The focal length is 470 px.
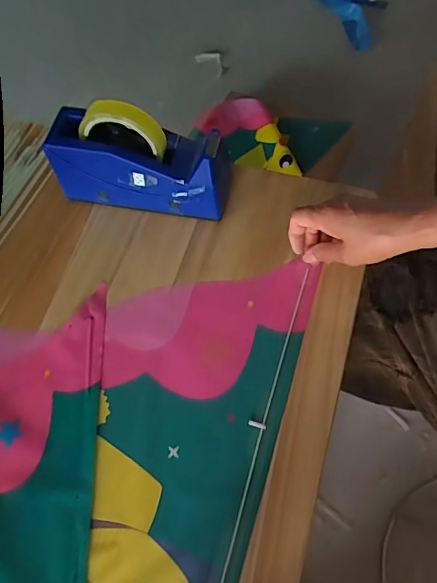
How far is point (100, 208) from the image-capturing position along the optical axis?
1.919ft

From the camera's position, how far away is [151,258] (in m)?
0.571

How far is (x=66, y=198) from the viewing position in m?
0.593

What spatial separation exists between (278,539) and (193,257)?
31.9 centimetres

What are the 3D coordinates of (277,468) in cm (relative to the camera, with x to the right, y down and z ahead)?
(5.8, 17.5, 45.9)

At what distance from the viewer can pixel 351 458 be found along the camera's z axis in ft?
3.170

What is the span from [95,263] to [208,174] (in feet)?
0.557

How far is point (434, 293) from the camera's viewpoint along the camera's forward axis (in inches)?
20.92

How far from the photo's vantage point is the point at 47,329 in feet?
1.733

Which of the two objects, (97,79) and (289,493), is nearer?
(289,493)

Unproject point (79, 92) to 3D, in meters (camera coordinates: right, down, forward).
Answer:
(-0.439, -0.631, 1.479)

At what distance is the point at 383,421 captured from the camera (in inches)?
38.98

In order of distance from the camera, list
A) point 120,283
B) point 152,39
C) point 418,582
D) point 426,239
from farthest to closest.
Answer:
point 152,39
point 418,582
point 120,283
point 426,239

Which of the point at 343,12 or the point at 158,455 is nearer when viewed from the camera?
the point at 158,455

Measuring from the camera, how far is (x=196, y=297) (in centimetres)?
52.6

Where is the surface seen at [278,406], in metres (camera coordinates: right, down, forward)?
(0.061, 0.119, 0.480)

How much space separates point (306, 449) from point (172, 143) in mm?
363

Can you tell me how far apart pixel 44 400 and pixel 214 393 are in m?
0.180

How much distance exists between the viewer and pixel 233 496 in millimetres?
449

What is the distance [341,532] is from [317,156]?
3.107 feet

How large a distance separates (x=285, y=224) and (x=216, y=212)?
8.4 centimetres

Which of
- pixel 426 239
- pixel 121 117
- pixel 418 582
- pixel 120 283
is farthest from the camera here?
pixel 418 582

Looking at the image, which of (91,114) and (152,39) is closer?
(91,114)
